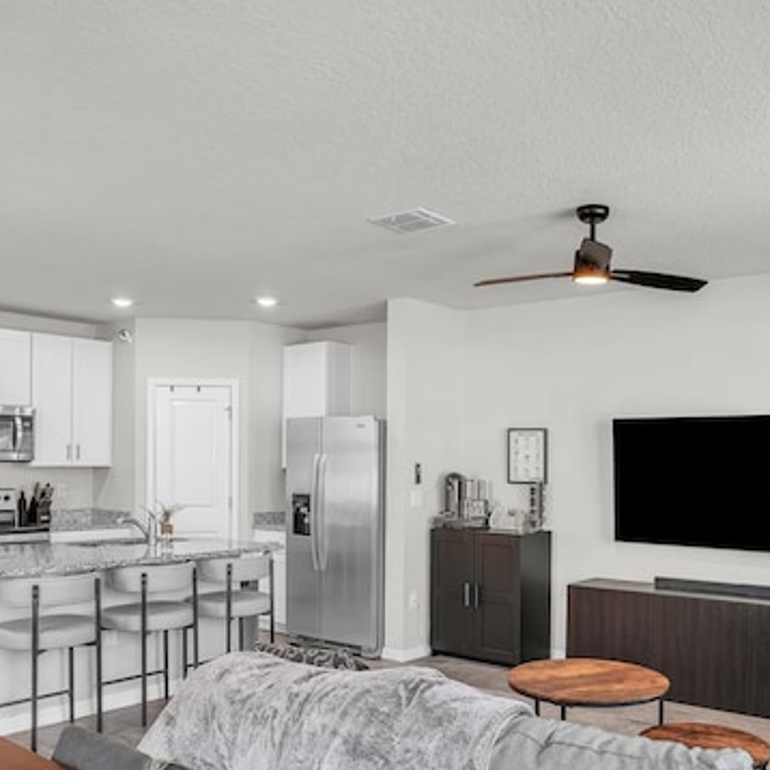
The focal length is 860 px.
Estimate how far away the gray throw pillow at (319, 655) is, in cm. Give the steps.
Edge pixels: (256, 649), (365, 662)
Actual size ≈ 35.7 cm
Apparent size = √((365 − 256)² + (662 − 649)²) = 110 px
Distance from the camera = focal length × actual size / apparent size = 860 × 35.7 / 110 = 279.1 cm
